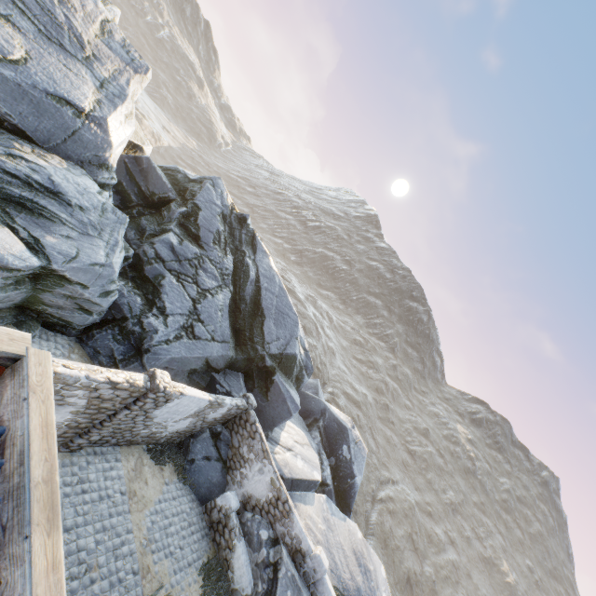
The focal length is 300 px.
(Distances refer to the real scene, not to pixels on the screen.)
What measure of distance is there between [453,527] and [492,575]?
32.5ft

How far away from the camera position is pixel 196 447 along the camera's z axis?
12.2 metres

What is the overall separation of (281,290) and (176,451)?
33.6 ft

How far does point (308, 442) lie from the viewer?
18453 mm

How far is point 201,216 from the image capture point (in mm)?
15703

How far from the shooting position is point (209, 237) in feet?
50.9

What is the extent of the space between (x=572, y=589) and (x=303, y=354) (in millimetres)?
103606

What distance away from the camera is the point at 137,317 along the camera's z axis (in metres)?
11.3

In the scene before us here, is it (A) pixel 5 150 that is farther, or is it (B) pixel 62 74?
(B) pixel 62 74

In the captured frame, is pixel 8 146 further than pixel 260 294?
No

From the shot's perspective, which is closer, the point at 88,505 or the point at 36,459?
the point at 36,459

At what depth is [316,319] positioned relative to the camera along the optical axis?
51.6 meters

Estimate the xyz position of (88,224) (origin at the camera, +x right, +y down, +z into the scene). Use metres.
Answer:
(-6.95, -2.42, 9.87)

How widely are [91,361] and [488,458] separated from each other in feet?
324

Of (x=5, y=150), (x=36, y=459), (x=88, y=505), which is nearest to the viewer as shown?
(x=36, y=459)

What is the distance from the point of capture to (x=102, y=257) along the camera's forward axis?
9.68m

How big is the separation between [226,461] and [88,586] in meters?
6.13

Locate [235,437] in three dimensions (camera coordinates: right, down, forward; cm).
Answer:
(-275, 608, 1302)

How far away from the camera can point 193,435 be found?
40.8 ft

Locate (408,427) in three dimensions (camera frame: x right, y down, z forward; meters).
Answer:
(21.52, 25.34, 58.12)

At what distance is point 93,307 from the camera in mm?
9859

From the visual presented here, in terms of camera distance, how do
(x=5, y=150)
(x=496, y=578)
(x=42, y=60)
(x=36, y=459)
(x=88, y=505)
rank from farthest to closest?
(x=496, y=578)
(x=42, y=60)
(x=5, y=150)
(x=88, y=505)
(x=36, y=459)

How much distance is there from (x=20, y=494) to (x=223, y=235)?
15813mm
